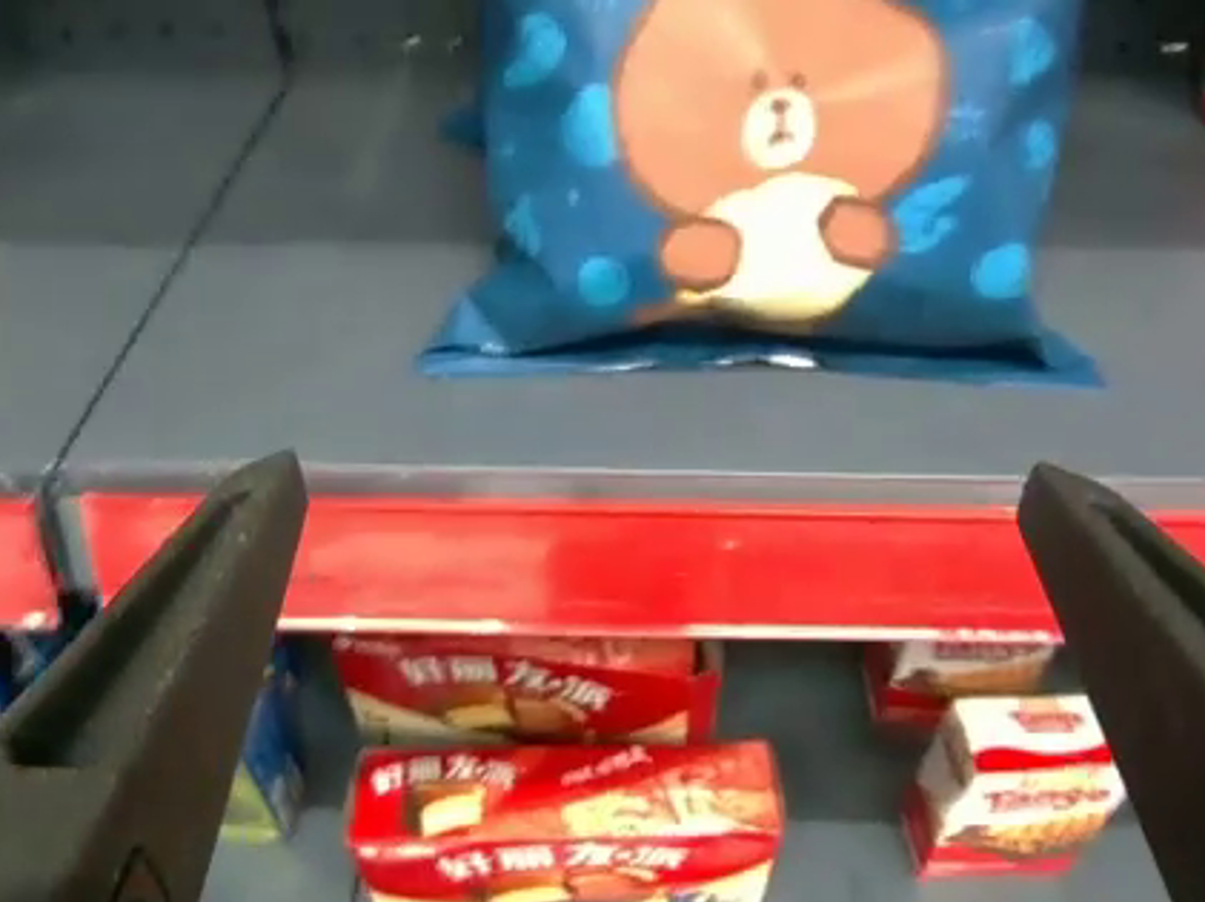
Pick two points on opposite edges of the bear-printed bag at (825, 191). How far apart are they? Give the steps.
True size ≈ 17.7 cm
Edges: (490, 191), (1049, 191)
Apparent size = 1049 - 490 = 559 px
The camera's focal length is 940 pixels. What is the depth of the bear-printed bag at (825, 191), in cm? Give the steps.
Depth = focal length * true size / apparent size = 940 * 17.7 / 559 = 29.8 cm
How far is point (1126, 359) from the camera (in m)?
0.312
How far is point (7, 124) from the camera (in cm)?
42.6
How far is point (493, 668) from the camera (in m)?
0.605
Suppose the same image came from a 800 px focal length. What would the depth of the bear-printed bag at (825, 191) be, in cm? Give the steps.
Depth = focal length * true size / apparent size = 800 * 17.7 / 559 = 25.3 cm
